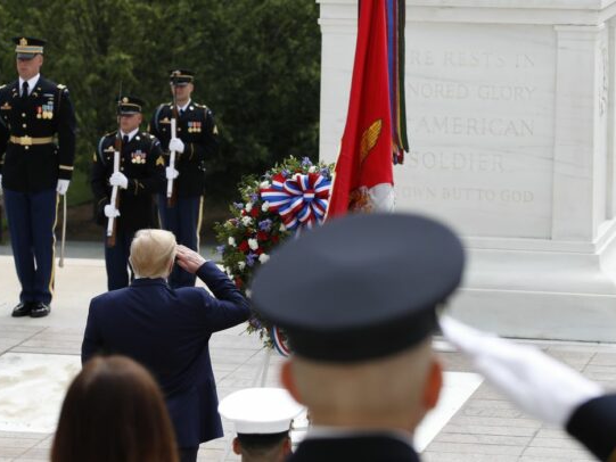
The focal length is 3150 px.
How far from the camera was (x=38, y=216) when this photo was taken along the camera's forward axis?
68.9 feet

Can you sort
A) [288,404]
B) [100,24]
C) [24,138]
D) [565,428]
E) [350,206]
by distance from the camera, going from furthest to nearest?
1. [100,24]
2. [24,138]
3. [350,206]
4. [288,404]
5. [565,428]

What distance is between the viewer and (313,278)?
359 centimetres

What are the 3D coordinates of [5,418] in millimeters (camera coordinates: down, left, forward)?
(962, 1555, 16149)

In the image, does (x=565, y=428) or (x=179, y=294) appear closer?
(x=565, y=428)

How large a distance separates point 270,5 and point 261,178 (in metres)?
32.8

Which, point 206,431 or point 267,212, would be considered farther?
point 267,212

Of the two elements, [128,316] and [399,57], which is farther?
[399,57]

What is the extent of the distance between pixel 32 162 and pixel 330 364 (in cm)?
1714

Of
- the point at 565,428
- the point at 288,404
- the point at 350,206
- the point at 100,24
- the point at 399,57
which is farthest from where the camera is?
the point at 100,24

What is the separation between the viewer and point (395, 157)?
1586 centimetres

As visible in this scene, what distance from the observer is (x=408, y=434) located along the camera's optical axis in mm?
3692

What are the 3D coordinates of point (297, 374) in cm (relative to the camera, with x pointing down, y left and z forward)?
(17, 1, 372)

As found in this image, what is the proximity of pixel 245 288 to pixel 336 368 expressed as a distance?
448 inches

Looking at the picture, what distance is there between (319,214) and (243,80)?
1376 inches

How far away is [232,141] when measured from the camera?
49182 mm

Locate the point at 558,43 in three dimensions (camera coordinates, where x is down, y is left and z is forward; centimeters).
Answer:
(-113, -152, 1905)

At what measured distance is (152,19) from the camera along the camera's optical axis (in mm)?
49176

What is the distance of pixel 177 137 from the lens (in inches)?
913

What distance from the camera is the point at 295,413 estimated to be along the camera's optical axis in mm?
10469

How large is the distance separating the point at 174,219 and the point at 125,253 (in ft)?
7.01

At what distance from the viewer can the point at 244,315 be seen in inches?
442

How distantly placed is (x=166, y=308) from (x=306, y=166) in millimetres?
4124
